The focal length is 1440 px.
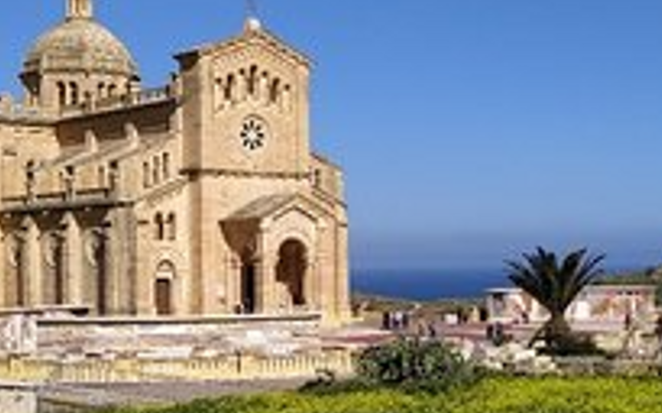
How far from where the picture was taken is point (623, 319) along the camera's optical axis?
45.9 meters

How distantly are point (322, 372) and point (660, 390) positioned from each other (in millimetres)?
8438

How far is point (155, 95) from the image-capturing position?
5283 centimetres

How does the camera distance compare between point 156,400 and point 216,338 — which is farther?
point 216,338

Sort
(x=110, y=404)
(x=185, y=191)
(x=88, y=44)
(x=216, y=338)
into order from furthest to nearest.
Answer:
(x=88, y=44)
(x=185, y=191)
(x=216, y=338)
(x=110, y=404)

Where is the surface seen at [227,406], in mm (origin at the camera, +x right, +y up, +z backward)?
(-1928, -3728, -26707)

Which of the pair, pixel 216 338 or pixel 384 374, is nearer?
pixel 384 374

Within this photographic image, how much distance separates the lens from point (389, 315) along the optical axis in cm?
5164

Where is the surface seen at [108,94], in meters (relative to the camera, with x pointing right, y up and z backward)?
(-9.49, 4.81, -61.17)

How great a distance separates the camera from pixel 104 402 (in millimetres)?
29113

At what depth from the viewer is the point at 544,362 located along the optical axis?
34252 mm

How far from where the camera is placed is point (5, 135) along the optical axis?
57.7 meters

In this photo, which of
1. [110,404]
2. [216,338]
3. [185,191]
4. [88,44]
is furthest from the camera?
[88,44]

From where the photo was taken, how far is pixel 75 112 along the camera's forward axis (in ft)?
189

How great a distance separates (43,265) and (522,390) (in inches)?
1217

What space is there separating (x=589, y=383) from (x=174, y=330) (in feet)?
44.0

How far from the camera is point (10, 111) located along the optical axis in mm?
57903

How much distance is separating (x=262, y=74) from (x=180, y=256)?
23.7ft

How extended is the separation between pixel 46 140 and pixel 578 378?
34002mm

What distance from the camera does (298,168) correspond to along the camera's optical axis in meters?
52.6

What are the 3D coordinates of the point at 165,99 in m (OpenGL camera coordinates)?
(-5.98, 3.86, -51.98)

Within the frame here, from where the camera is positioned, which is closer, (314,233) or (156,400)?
(156,400)

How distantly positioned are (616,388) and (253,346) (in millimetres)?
12997
